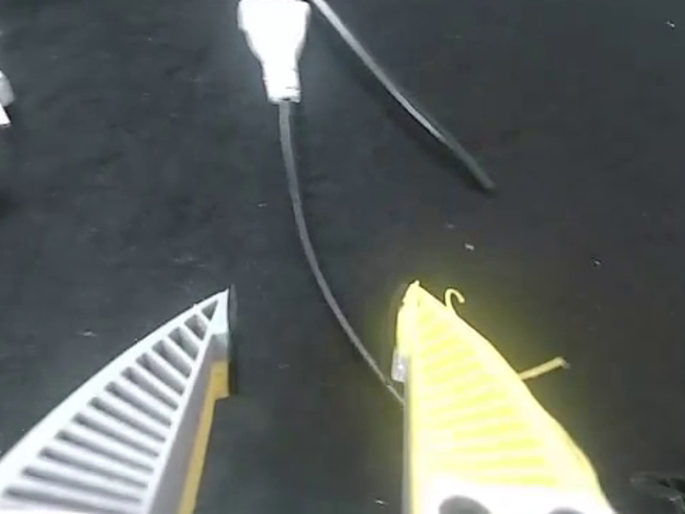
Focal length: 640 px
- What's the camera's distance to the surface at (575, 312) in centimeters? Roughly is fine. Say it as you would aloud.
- Twenty-one centimetres.
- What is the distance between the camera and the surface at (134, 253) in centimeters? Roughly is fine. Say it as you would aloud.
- Nineteen centimetres.
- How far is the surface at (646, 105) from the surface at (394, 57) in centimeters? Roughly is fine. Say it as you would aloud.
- Ten centimetres.
